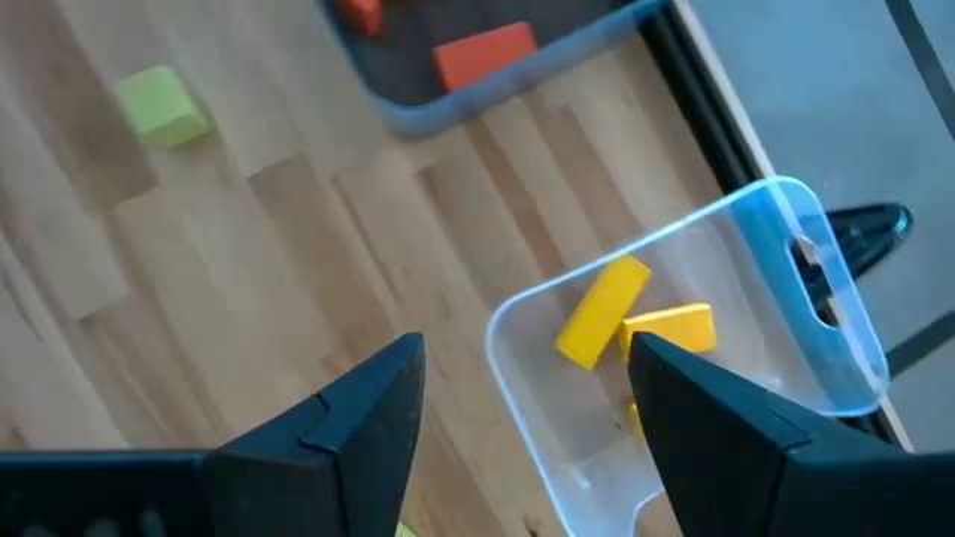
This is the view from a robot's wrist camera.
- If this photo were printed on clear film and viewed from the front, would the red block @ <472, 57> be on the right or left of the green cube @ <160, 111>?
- right
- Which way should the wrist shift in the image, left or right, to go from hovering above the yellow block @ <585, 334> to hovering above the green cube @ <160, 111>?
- left
